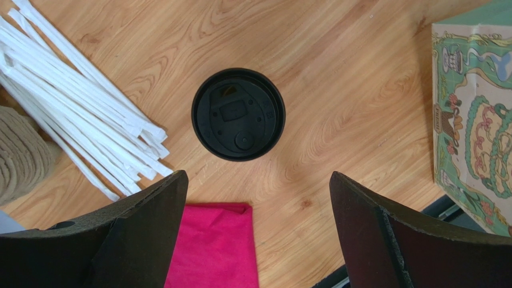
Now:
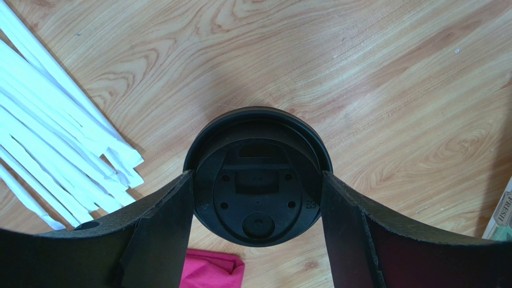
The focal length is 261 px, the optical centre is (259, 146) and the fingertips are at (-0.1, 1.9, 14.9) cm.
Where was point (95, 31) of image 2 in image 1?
[127, 52]
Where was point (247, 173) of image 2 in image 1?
[226, 108]
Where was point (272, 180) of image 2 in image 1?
[242, 107]
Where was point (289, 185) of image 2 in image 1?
[253, 107]
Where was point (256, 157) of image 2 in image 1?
[227, 93]
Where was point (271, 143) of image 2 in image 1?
[234, 83]
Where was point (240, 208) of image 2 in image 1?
[229, 131]
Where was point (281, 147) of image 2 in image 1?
[239, 83]
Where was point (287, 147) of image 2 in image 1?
[242, 83]
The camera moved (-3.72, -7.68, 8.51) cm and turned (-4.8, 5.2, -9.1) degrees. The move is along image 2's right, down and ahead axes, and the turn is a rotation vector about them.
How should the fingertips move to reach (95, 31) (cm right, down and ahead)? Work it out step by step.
Match in image 1: (127, 52)
Lens distortion: small
Corrected for the turn = (127, 52) rotated by (4.8, -5.2, 9.1) degrees = (110, -3)
Shift in y = -3 - 31 = -34 px
Pixels from centre = -3 - 146 = -149 px
Depth = (focal length * move down - pixels from centre * move ahead) / shift = (261 * (-7.68) - (-149) * 8.51) / (-34) = (-2004.48 - (-1267.99)) / (-34) = -736.49 / (-34) = 21.7 cm
Right of the camera ~ -13.8 cm
Down from the camera ~ -9.7 cm
From the fingertips = (right, down, depth) - fingertips = (-13.8, -9.7, 21.7) - (-0.1, 1.9, 14.9) = (-13.7, -11.6, 6.8) cm
Between the fingers? no
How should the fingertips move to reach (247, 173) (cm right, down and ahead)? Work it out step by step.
Match in image 1: (226, 108)
Lens distortion: small
Corrected for the turn = (226, 108) rotated by (4.8, -5.2, 9.1) degrees = (209, 78)
Shift in y = 78 - 173 = -95 px
Pixels from centre = 78 - 146 = -68 px
Depth = (focal length * move down - pixels from centre * move ahead) / shift = (261 * (-7.68) - (-68) * 8.51) / (-95) = (-2004.48 - (-578.68)) / (-95) = -1425.8 / (-95) = 15.0 cm
Right of the camera = (x - centre x) * depth / focal length = (247 - 259) * 15.0 / 261 = -0.7 cm
Down from the camera = (y - centre y) * depth / focal length = (173 - 146) * 15.0 / 261 = 1.6 cm
From the fingertips = (right, down, depth) - fingertips = (-0.7, 1.6, 15.0) - (-0.1, 1.9, 14.9) = (-0.6, -0.3, 0.1) cm
Between the fingers? yes
